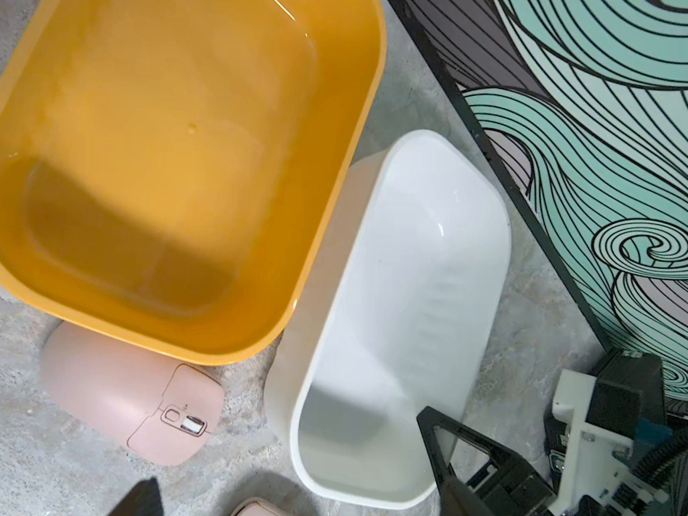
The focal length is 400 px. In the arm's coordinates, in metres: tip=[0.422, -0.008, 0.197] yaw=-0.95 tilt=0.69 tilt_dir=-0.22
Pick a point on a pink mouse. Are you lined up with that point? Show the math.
Pink mouse: at (130, 390)
Going straight down, the gripper lands at: (155, 356)
Gap right in the image ≈ -0.013 m
Gap up in the image ≈ -0.015 m
Image right, in the arm's axes = (cos(yaw), sin(yaw)) = (cos(-0.95), sin(-0.95)) = (0.582, -0.813)
Image up, in the arm's axes = (-sin(yaw), cos(yaw)) = (0.813, 0.582)
Move = gap right × image right + gap up × image up = -0.013 × (0.582, -0.813) + (-0.015) × (0.813, 0.582) = (-0.020, 0.002) m
New position = tip + move = (0.422, -0.008) + (-0.020, 0.002) = (0.402, -0.006) m
Length of the move = √((-0.020)² + 0.002²) = 0.02010 m
Lined up (within 0.02 m)? 0.02010 ≥ 0.02, so no
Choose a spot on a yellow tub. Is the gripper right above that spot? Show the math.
Yellow tub: at (161, 144)
Going straight down, the gripper lands at: (155, 356)
Gap right in the image ≈ 0.011 m
Gap up in the image ≈ 0.119 m
Image right, in the arm's axes = (cos(yaw), sin(yaw)) = (cos(-0.95), sin(-0.95)) = (0.582, -0.813)
Image up, in the arm's axes = (-sin(yaw), cos(yaw)) = (0.813, 0.582)
Move = gap right × image right + gap up × image up = 0.011 × (0.582, -0.813) + 0.119 × (0.813, 0.582) = (0.103, 0.060) m
New position = tip + move = (0.422, -0.008) + (0.103, 0.060) = (0.525, 0.052) m
Length of the move = √(0.103² + 0.060²) = 0.119 m
Lined up (within 0.02 m)? 0.119 ≥ 0.02, so no
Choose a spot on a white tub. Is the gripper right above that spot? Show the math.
White tub: at (386, 336)
Going straight down, the gripper lands at: (155, 356)
Gap right in the image ≈ 0.205 m
Gap up in the image ≈ -0.015 m (measured in the arm's xy plane; from this camera angle, the point appears above the landing spot)
Image right, in the arm's axes = (cos(yaw), sin(yaw)) = (cos(-0.95), sin(-0.95)) = (0.582, -0.813)
Image up, in the arm's axes = (-sin(yaw), cos(yaw)) = (0.813, 0.582)
Move = gap right × image right + gap up × image up = 0.205 × (0.582, -0.813) + (-0.015) × (0.813, 0.582) = (0.107, -0.175) m
New position = tip + move = (0.422, -0.008) + (0.107, -0.175) = (0.529, -0.183) m
Length of the move = √(0.107² + (-0.175)²) = 0.205 m
Lined up (within 0.02 m)? 0.205 ≥ 0.02, so no
